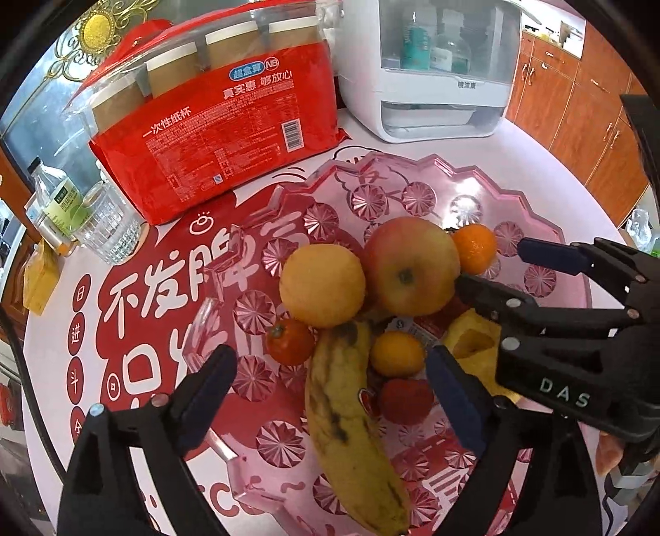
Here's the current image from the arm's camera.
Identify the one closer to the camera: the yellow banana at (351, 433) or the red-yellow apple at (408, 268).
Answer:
the yellow banana
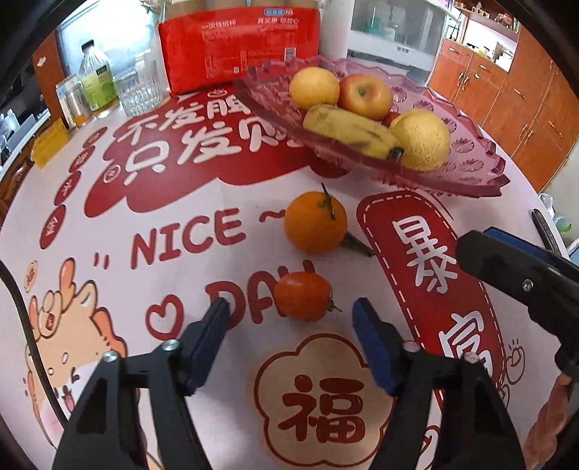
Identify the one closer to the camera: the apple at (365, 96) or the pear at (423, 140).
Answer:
the pear
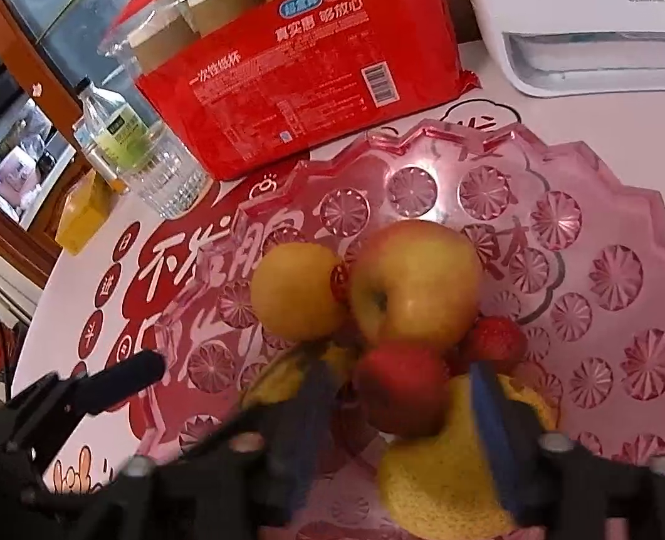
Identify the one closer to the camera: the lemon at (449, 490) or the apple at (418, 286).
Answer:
the lemon
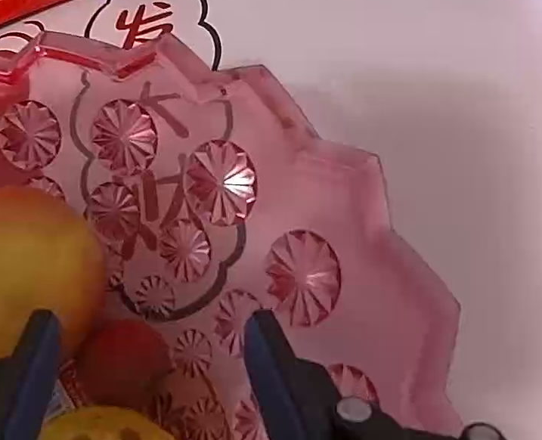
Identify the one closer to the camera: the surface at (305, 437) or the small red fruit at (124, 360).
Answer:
the surface at (305, 437)
